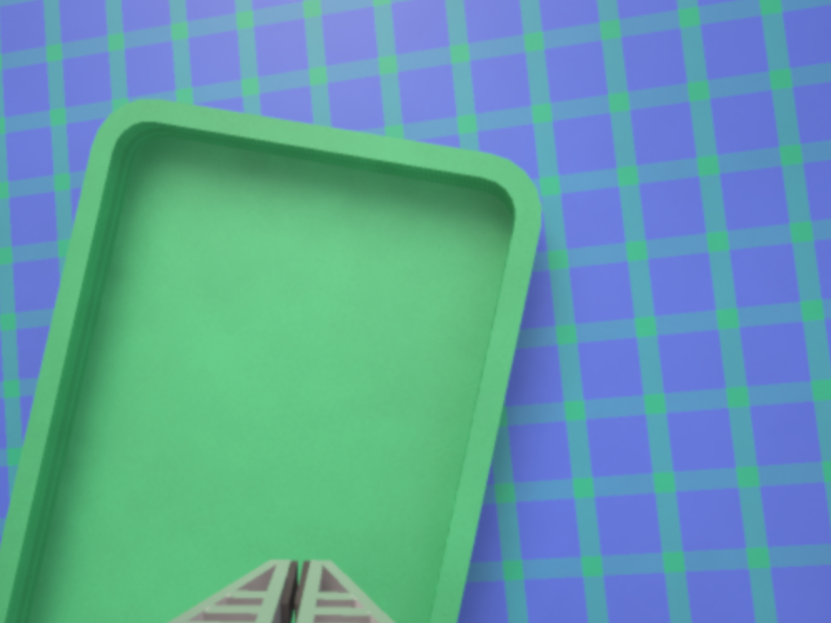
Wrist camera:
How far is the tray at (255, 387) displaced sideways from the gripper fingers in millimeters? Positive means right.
-14
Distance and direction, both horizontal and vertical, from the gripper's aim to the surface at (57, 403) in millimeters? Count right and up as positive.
-60, 24
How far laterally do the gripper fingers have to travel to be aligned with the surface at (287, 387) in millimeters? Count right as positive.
-7
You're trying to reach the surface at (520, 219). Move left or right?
right
